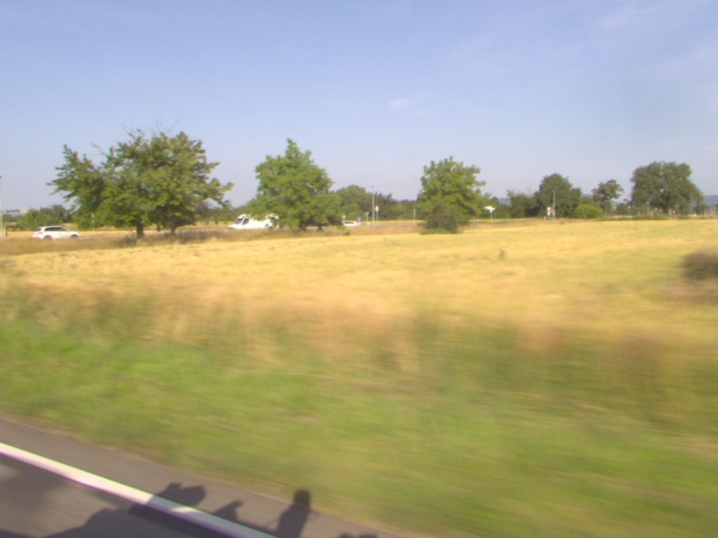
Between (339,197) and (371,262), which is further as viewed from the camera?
(339,197)

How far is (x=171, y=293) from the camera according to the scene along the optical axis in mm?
8972

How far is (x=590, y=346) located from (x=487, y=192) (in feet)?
239

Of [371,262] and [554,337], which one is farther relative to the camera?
[371,262]

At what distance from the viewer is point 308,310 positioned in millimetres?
7620

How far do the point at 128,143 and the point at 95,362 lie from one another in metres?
33.0

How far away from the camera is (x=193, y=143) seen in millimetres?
44469

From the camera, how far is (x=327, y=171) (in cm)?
5327

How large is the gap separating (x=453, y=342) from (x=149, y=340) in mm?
4324

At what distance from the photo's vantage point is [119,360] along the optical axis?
7.02 meters

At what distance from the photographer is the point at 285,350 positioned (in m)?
7.20

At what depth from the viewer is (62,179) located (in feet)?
127

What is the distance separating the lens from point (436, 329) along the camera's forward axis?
628 cm

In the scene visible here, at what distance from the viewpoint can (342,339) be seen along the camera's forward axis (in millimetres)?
7004

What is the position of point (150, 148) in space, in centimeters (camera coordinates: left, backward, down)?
(1238, -3798, -686)

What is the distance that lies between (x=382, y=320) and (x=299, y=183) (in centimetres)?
4450

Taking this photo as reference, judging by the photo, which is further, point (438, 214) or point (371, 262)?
point (438, 214)

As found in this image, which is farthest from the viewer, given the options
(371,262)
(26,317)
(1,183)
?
(1,183)

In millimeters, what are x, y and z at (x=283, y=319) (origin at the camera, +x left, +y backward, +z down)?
(860, -7429, 547)

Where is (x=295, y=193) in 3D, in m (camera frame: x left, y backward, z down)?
(5.02, -50.91, -5.77)

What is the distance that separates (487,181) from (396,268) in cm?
6417

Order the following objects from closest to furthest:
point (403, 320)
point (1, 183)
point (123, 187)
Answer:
point (403, 320)
point (123, 187)
point (1, 183)

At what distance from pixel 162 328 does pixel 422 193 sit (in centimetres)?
7063
